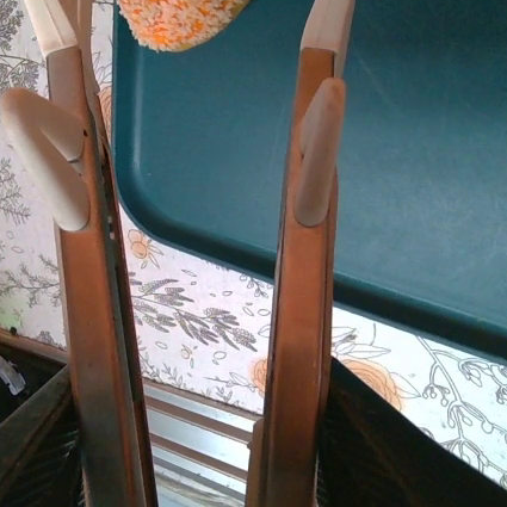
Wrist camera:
the tray near (440, 113) distance from viewpoint: 16.4 centimetres
the tray near (440, 113) lateral offset from jaws: 8.6 centimetres to the right
